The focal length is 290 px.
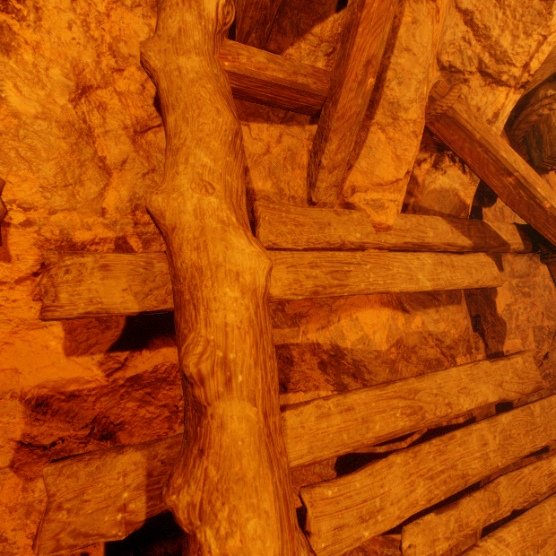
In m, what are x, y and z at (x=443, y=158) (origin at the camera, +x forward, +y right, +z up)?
(2.13, 1.22, 0.89)

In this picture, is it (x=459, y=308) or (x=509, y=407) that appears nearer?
(x=459, y=308)

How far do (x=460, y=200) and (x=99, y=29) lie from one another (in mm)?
2386

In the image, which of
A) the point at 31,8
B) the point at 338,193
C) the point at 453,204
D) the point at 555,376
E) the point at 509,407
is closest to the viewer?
the point at 31,8

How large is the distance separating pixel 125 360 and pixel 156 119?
1184mm

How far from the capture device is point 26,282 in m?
1.09

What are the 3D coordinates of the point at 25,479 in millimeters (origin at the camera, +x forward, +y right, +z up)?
(1072, -950, -758)

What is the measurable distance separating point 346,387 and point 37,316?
1.59 meters

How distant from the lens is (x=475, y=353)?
239 cm

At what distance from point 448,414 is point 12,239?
2.12 m

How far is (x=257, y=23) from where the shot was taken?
1.36 m

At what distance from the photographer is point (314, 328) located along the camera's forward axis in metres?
1.77

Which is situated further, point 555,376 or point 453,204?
point 555,376

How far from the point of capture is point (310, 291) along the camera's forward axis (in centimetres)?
142

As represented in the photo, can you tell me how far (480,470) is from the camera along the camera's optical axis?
59.1 inches

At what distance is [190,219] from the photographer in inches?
38.9

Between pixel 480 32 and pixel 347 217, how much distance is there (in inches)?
56.5

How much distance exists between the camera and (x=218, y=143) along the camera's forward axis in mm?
1087

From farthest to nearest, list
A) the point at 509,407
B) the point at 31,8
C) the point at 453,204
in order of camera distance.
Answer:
the point at 509,407 → the point at 453,204 → the point at 31,8

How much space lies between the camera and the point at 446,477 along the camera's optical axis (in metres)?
1.41

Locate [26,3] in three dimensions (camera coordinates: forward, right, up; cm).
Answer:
(106, -93, 102)

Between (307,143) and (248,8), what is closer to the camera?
(248,8)

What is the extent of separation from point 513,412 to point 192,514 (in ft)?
6.31
